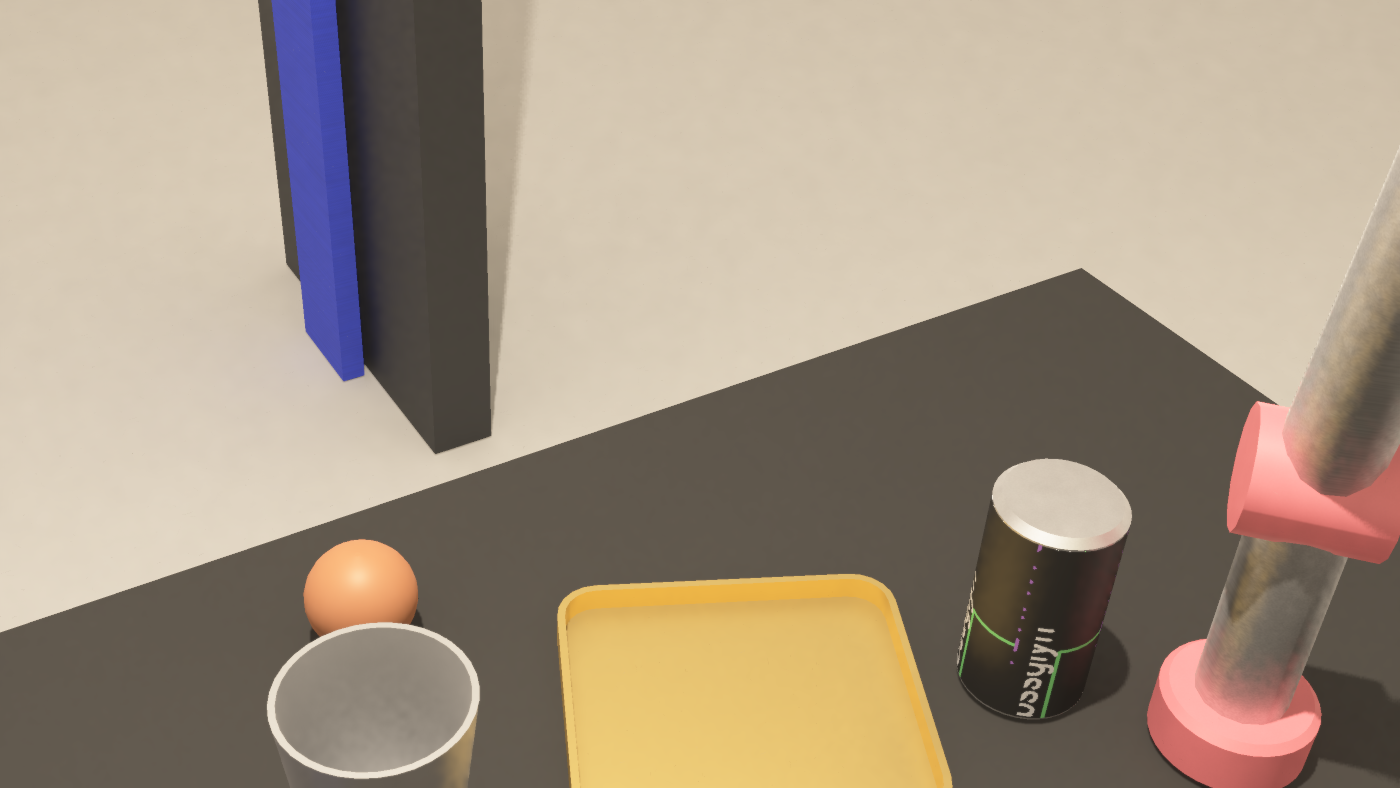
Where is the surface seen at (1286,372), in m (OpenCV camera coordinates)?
(0.943, -0.035, 2.657)

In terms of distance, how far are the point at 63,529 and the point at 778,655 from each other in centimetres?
160.8

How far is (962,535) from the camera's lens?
944 mm

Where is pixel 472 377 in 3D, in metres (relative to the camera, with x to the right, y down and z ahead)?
(-0.319, -0.023, 2.321)

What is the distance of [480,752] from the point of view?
796mm

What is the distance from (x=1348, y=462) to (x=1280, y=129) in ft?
9.427

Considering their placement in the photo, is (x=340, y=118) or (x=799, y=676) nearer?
(x=799, y=676)

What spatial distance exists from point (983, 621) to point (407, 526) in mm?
324

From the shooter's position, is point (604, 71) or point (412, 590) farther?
point (604, 71)

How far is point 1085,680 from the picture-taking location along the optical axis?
83.5 centimetres

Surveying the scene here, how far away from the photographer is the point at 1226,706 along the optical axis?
792mm

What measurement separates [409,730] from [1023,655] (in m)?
0.296

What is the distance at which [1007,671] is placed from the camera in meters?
0.814

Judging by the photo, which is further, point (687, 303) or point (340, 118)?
point (687, 303)

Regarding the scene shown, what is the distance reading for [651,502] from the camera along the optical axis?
0.951 metres

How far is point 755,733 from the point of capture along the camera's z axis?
81.2cm

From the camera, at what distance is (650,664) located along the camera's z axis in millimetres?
845
